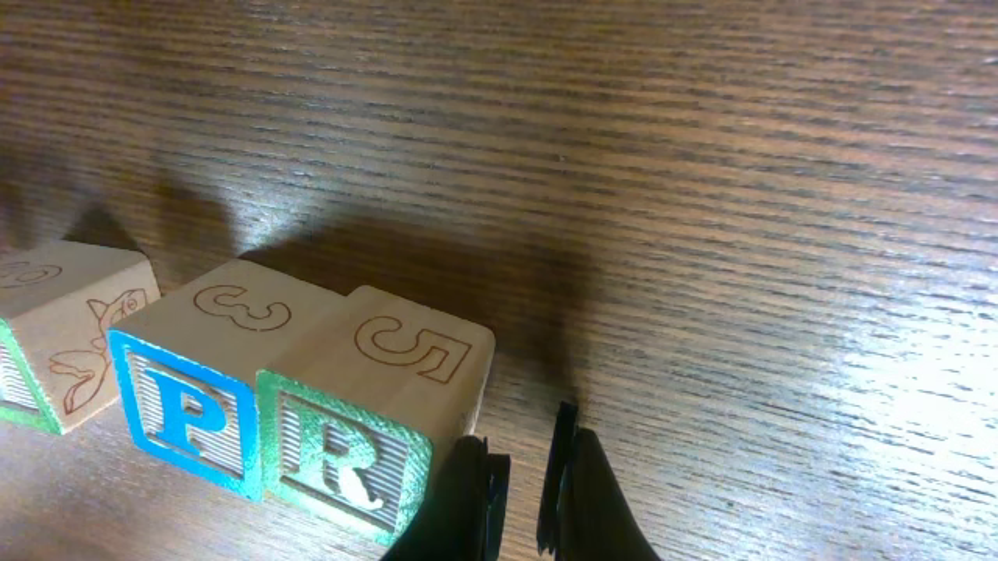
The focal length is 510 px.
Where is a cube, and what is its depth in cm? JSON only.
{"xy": [74, 285], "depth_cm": 10.6}
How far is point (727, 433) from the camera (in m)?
0.092
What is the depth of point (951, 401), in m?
0.077
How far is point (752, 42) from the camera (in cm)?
6.6
